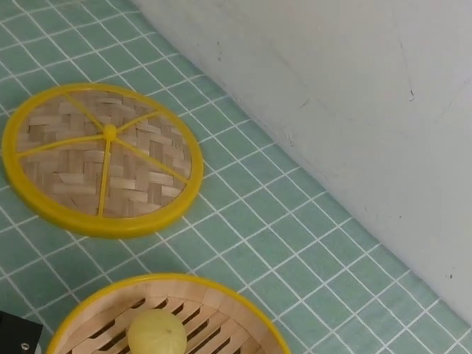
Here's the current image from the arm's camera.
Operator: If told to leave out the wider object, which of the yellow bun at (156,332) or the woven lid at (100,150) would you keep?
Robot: the yellow bun
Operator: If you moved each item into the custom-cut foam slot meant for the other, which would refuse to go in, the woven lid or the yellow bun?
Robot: the woven lid
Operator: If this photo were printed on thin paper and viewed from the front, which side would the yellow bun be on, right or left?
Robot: left
